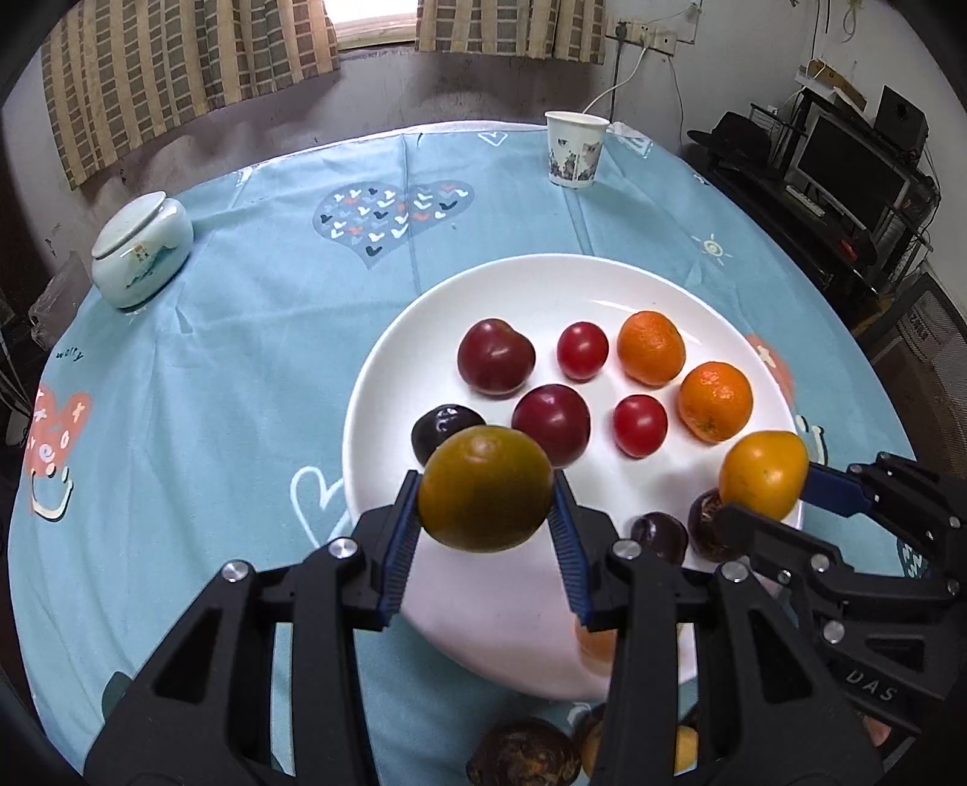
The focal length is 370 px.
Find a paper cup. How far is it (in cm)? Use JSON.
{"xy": [575, 137], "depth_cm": 32.0}
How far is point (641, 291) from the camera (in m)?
0.236
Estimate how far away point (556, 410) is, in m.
0.164
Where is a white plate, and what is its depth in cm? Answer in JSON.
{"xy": [498, 612], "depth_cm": 14.1}
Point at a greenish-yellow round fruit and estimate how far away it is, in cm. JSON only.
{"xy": [488, 481], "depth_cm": 9.8}
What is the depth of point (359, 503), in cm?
14.3
